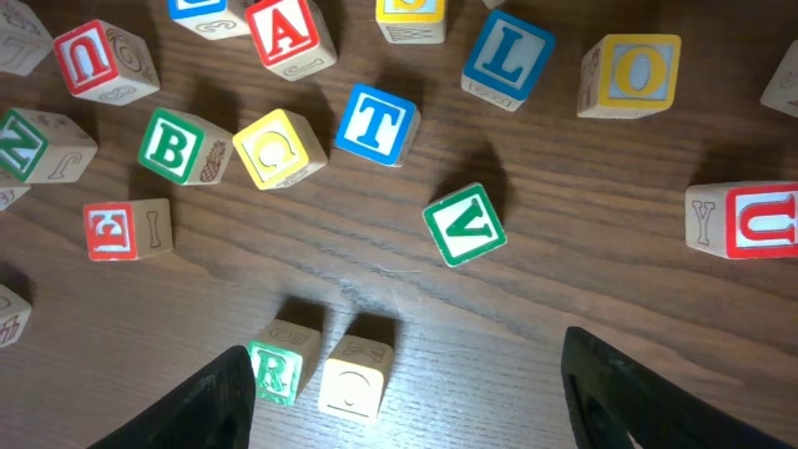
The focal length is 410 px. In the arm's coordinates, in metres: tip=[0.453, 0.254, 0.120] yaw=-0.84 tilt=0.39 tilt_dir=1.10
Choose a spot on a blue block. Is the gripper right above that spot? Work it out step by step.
Blue block: pixel (380, 120)
Going straight down, the gripper lands at: (430, 273)
Offset right in the picture ~ -0.020 m
Offset up in the picture ~ 0.075 m
Picture right, in the arm's axes = (cos(yaw), sin(yaw)) = (cos(-0.84), sin(-0.84)) = (0.667, -0.745)
Picture up, in the arm's axes = (-sin(yaw), cos(yaw)) = (0.745, 0.667)
Move = offset right * picture right + offset up * picture up = -0.020 * (0.667, -0.745) + 0.075 * (0.745, 0.667) = (0.043, 0.065) m
New position = tip + move = (0.453, 0.254) + (0.043, 0.065) = (0.496, 0.319) m
Length of the move = sqrt(0.043**2 + 0.065**2) = 0.078 m
Lined up (within 0.02 m)? 0.078 >= 0.02, so no
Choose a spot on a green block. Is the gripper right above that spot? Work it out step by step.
Green block: pixel (461, 217)
Going straight down, the gripper lands at: (430, 273)
Offset right in the picture ~ 0.016 m
Offset up in the picture ~ 0.031 m
Picture right, in the arm's axes = (cos(yaw), sin(yaw)) = (cos(-0.84), sin(-0.84)) = (0.667, -0.745)
Picture up, in the arm's axes = (-sin(yaw), cos(yaw)) = (0.745, 0.667)
Move = offset right * picture right + offset up * picture up = 0.016 * (0.667, -0.745) + 0.031 * (0.745, 0.667) = (0.034, 0.009) m
New position = tip + move = (0.453, 0.254) + (0.034, 0.009) = (0.487, 0.263) m
Length of the move = sqrt(0.034**2 + 0.009**2) = 0.035 m
Lined up (within 0.02 m)? 0.035 >= 0.02, so no
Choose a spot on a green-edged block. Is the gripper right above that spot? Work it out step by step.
Green-edged block: pixel (276, 361)
Going straight down, the gripper lands at: (430, 273)
Offset right in the picture ~ -0.075 m
Offset up in the picture ~ -0.043 m
Picture right, in the arm's axes = (cos(yaw), sin(yaw)) = (cos(-0.84), sin(-0.84)) = (0.667, -0.745)
Picture up, in the arm's axes = (-sin(yaw), cos(yaw)) = (0.745, 0.667)
Move = offset right * picture right + offset up * picture up = -0.075 * (0.667, -0.745) + (-0.043) * (0.745, 0.667) = (-0.082, 0.027) m
New position = tip + move = (0.453, 0.254) + (-0.082, 0.027) = (0.371, 0.281) m
Length of the move = sqrt((-0.082)**2 + 0.027**2) = 0.086 m
Lined up (within 0.02 m)? 0.086 >= 0.02, so no
